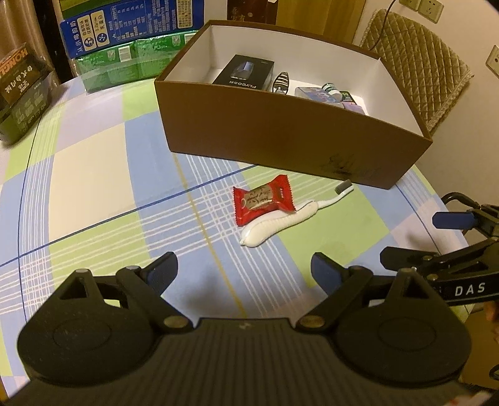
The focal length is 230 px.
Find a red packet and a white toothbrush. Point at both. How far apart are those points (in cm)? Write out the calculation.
Red packet: at (263, 200), depth ~ 25.6 cm
White toothbrush: at (280, 220), depth ~ 26.0 cm
Difference in the image plane ~ 3.0 cm
Depth difference = 26.0 - 25.6 = 0.4 cm
Total distance = sqrt(difference in the image plane**2 + depth difference**2) = sqrt(3.0**2 + 0.4**2) = 3.0 cm
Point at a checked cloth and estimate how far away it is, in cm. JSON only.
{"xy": [93, 174], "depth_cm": 28.7}
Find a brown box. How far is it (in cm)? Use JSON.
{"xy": [280, 137], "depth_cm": 26.2}
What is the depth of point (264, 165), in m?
0.313
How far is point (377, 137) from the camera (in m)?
0.230
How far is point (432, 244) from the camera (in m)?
0.266
